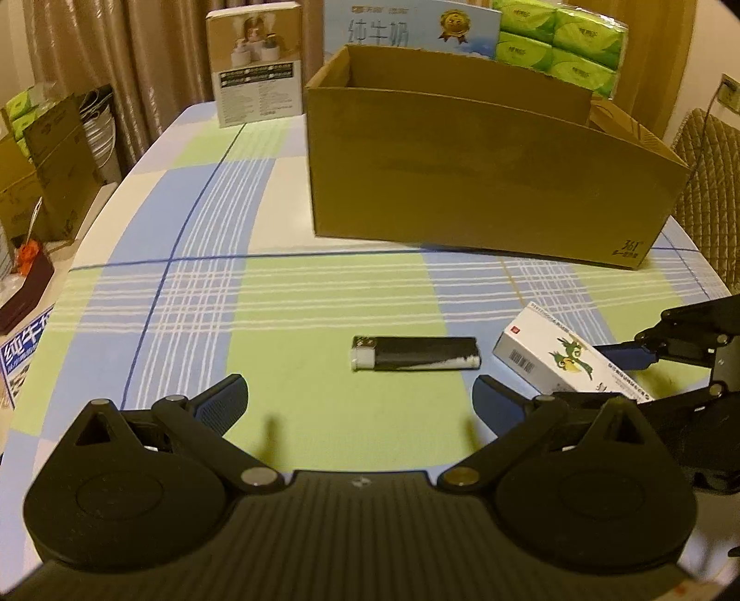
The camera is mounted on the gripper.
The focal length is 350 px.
Operator: Relative to the camera, is the upright product box at (x=254, y=64) nearer than the white medicine box at (x=555, y=356)? True or false?
Robot: false
Operator: Between the point at (x=323, y=297) and the large open cardboard box at (x=486, y=184), what's the distance? (Unit: inches)
Robot: 5.7 inches
Operator: Guess how far the large open cardboard box at (x=486, y=184) is from the lens. (Unit: inches)
Robot: 9.1 inches
Operator: Determine whether the black lighter at (x=416, y=353) is positioned at a distance of less than 4.5 inches from the camera. True or false?
Robot: false
